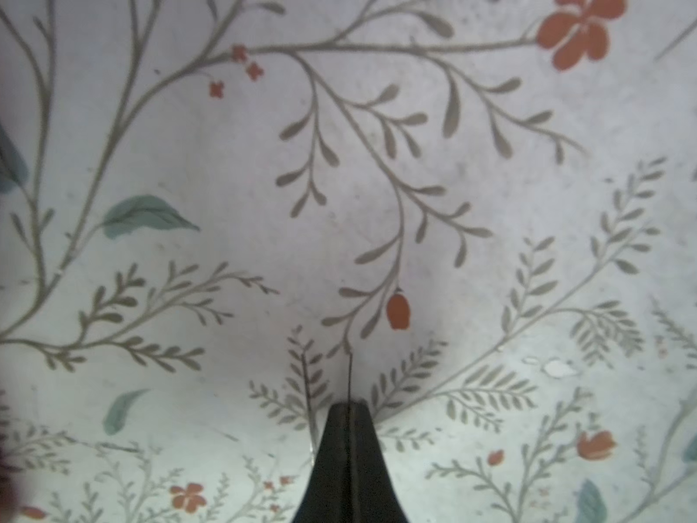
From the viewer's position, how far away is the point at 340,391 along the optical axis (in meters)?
0.096

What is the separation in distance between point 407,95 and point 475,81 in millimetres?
17

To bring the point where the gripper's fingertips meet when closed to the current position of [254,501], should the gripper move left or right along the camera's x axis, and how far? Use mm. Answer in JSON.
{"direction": "left", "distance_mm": 34}

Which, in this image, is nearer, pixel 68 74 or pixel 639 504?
pixel 68 74

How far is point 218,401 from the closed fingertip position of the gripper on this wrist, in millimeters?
43

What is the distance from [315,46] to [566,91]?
6.3cm

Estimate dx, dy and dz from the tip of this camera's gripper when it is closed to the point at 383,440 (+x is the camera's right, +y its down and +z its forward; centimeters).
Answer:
(1.2, 0.8, 0.5)

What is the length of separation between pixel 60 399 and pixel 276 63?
0.124 m

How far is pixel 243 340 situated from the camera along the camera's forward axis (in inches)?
3.63

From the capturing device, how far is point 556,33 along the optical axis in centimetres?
6.8

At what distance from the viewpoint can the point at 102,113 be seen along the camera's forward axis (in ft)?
0.251

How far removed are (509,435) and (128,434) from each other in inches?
5.12

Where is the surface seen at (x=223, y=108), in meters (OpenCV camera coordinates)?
(-0.032, -0.037, 0.075)

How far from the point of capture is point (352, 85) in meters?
0.073

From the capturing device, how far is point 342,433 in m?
0.079

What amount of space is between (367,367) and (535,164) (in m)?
0.072

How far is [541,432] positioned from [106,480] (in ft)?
0.506

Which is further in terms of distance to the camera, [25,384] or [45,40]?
[25,384]

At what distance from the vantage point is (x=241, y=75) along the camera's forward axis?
7.3 centimetres

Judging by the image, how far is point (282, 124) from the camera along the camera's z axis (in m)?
0.076

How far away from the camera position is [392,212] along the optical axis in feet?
0.264

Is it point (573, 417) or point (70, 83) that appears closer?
point (70, 83)

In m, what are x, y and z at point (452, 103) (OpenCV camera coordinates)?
(0.026, -0.037, 0.073)

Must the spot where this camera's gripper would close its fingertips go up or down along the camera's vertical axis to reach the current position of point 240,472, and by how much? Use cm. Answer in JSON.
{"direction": "down", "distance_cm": 2.2}

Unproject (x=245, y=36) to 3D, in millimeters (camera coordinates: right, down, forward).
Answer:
(-25, -52, 71)
